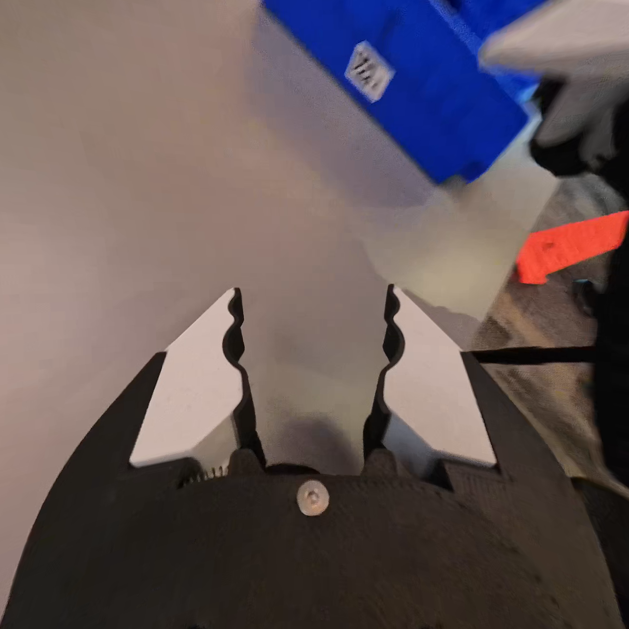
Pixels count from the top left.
Prompt: Is point (547,183) or is point (595,200) the farther one from the camera?
Response: point (595,200)

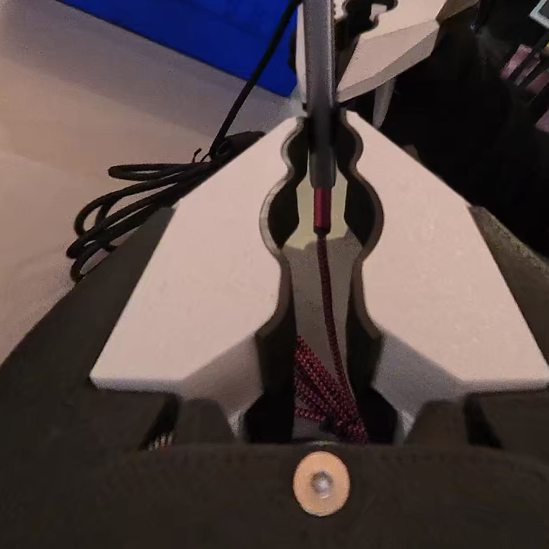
Prompt: Is point (304,98) or is point (33,258) the farther one from the camera?
Response: point (33,258)

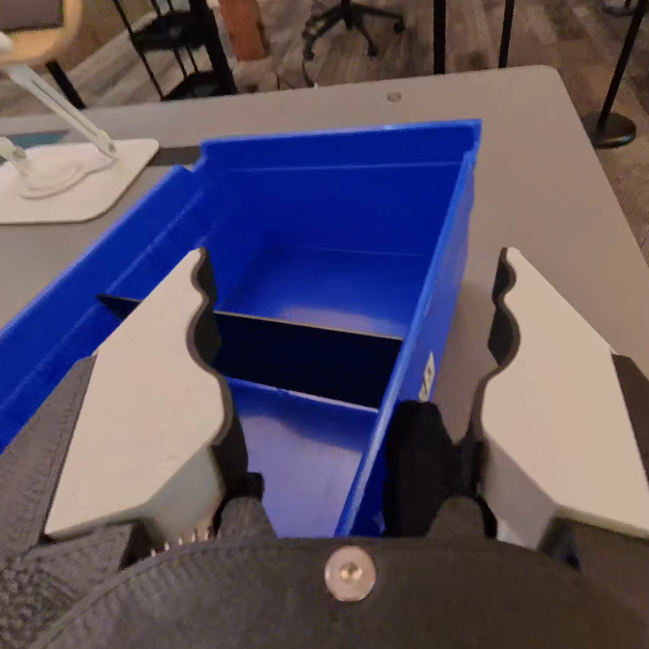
Prompt: Is point (12,367) or is point (599,62) the farther one from the camera?
Response: point (599,62)

